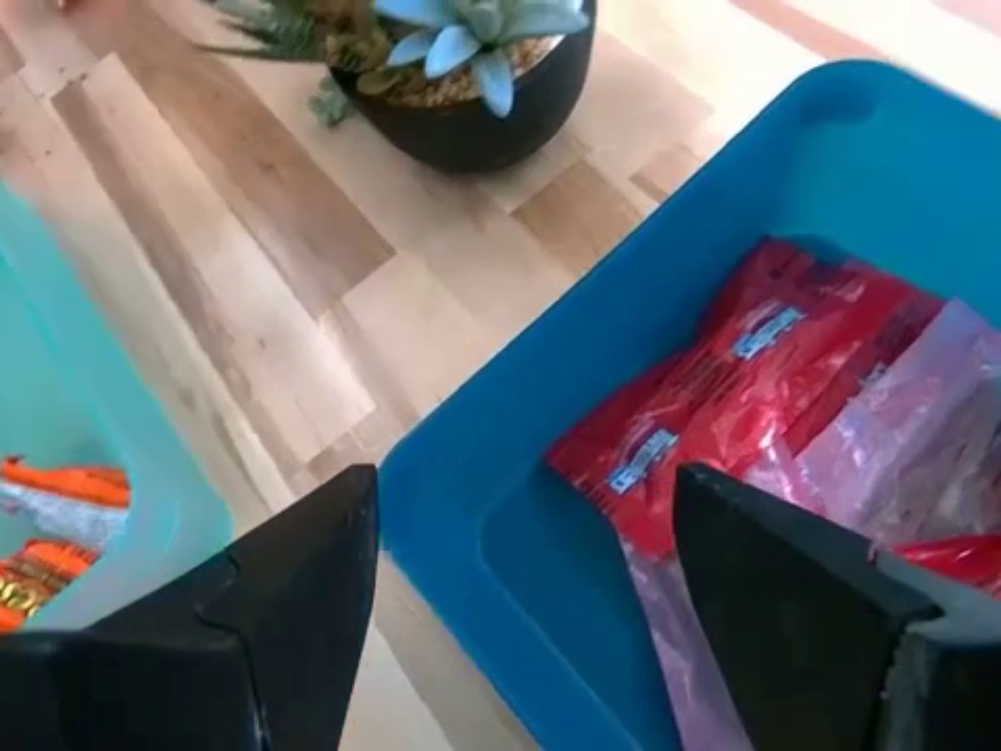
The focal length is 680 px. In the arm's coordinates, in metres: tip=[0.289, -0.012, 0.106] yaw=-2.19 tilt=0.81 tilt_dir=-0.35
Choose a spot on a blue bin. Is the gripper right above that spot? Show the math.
Blue bin: pixel (626, 251)
Going straight down, the gripper lands at: (605, 578)
Offset right in the image ≈ 0.018 m
Offset up in the image ≈ 0.077 m
Image right, in the arm's axes = (cos(yaw), sin(yaw)) = (cos(-2.19), sin(-2.19)) = (-0.580, -0.814)
Image up, in the arm's axes = (-sin(yaw), cos(yaw)) = (0.814, -0.580)
Move = offset right × image right + offset up × image up = 0.018 × (-0.580, -0.814) + 0.077 × (0.814, -0.580) = (0.052, -0.059) m
Target = tip + move = (0.289, -0.012) + (0.052, -0.059) = (0.341, -0.071) m
Length of the move = √(0.052² + (-0.059)²) = 0.079 m
Lined up (within 0.02 m)? 0.079 ≥ 0.02, so no
